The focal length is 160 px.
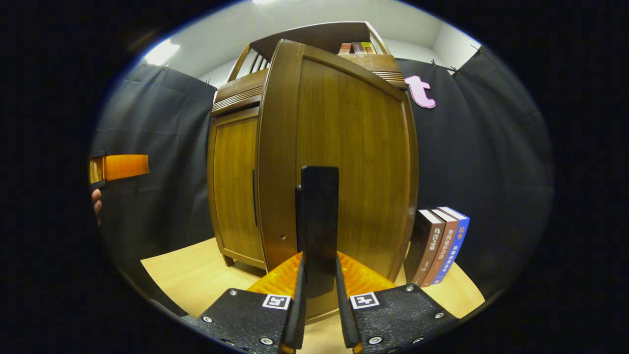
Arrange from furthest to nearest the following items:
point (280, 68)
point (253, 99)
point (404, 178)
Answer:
point (253, 99) → point (404, 178) → point (280, 68)

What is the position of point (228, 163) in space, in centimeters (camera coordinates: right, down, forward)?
(-25.3, -5.5, 40.2)

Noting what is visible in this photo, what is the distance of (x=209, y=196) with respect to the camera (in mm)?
433

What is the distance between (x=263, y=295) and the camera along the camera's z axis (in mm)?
65

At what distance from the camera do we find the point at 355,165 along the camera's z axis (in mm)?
212

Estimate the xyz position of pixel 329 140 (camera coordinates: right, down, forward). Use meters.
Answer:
(0.018, -0.056, 0.190)

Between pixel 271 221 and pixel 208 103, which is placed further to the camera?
pixel 208 103

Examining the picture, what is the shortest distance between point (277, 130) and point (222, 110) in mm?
401

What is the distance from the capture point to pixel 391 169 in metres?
0.25

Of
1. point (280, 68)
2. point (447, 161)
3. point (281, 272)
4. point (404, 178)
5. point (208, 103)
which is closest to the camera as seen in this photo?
point (281, 272)

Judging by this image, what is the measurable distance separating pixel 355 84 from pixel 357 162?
14.7 cm

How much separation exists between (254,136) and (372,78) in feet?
1.04

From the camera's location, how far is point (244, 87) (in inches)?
14.54

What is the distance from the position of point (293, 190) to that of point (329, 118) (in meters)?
0.11

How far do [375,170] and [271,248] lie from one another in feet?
0.62

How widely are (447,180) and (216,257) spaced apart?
1.27 meters

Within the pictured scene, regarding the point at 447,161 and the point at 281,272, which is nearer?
the point at 281,272

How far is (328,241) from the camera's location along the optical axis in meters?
0.13

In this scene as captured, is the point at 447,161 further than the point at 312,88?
Yes

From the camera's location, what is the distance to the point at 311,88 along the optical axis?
6.68 inches

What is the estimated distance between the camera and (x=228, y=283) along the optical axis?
373 millimetres

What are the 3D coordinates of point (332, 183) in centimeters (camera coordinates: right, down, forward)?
(1.4, 0.3, 12.9)

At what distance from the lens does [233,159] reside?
0.40 m
